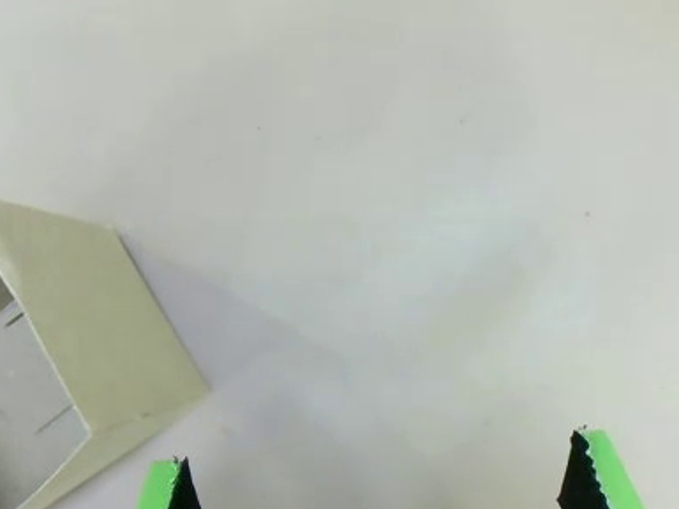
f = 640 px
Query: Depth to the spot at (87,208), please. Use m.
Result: approximately 0.262 m
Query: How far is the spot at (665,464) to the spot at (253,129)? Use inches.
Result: approximately 8.3 in
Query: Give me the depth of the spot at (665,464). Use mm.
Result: approximately 213 mm
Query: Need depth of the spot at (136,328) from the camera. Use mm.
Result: approximately 220 mm
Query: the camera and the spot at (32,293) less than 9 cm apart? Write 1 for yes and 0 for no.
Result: 0
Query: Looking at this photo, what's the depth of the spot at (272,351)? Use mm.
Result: approximately 242 mm
